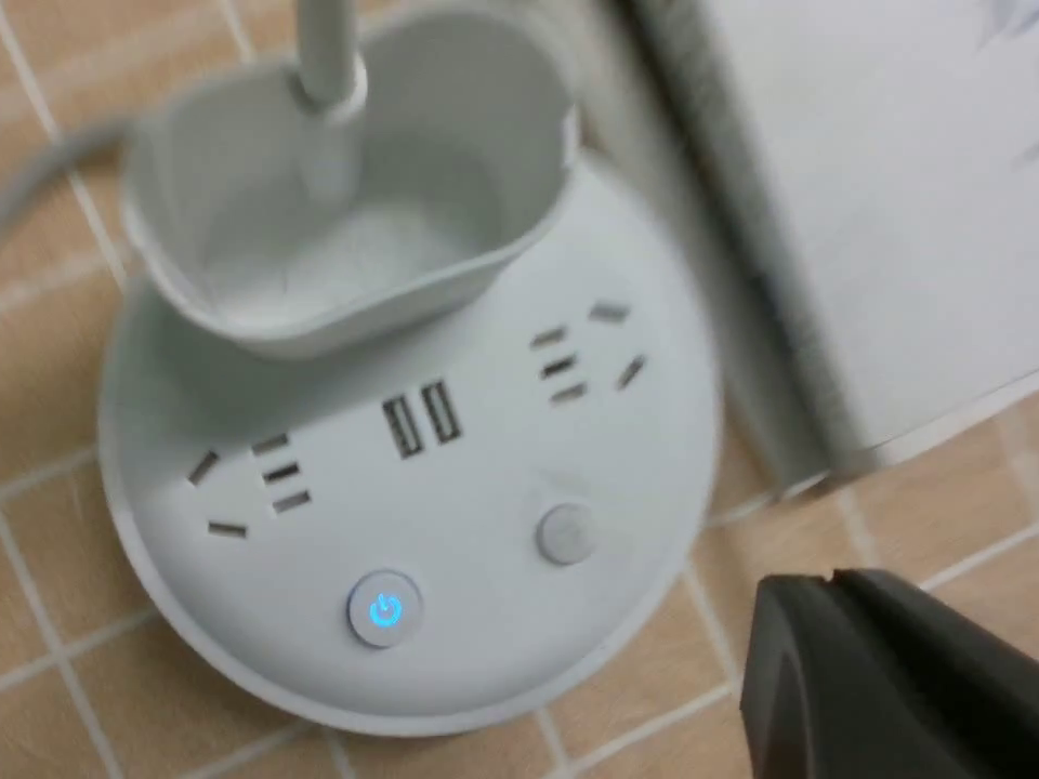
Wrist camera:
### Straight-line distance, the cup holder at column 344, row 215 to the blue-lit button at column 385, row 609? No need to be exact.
The distance is about 8 centimeters.

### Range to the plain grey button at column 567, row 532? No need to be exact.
The depth is 22 centimeters.

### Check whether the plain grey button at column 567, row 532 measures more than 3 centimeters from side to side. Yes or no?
No

